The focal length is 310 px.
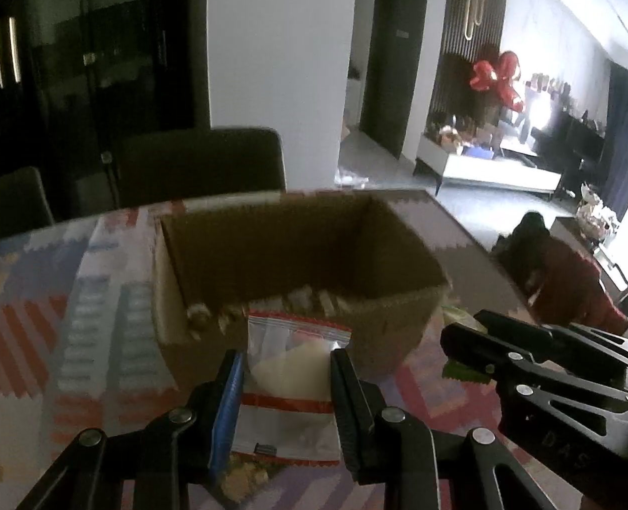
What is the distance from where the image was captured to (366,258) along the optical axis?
1.232 ft

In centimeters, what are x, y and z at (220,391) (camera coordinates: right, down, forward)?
(-2.9, 4.3, 8.7)

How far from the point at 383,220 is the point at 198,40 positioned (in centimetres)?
110.9

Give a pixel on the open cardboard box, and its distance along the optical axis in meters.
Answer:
(381, 340), 0.252 meters

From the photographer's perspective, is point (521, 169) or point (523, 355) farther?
point (521, 169)

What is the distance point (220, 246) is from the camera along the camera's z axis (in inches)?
12.10

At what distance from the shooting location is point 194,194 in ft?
2.02

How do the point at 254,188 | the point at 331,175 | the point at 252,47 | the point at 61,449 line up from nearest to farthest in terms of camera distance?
the point at 61,449, the point at 254,188, the point at 252,47, the point at 331,175

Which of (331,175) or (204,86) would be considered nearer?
(204,86)

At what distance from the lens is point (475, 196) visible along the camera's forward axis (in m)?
2.41

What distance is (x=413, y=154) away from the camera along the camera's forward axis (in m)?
2.57

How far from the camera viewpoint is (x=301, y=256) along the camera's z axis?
14.01 inches

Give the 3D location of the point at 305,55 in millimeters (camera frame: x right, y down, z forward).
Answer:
(-16, -842, 1096)

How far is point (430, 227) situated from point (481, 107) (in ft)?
7.74

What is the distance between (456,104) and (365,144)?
3.627 ft

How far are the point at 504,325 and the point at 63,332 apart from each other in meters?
0.48

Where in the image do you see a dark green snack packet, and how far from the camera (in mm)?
(242, 483), 214 mm

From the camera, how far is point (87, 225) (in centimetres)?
48.6

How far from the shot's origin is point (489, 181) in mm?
2358

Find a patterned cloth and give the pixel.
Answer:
(14, 366)
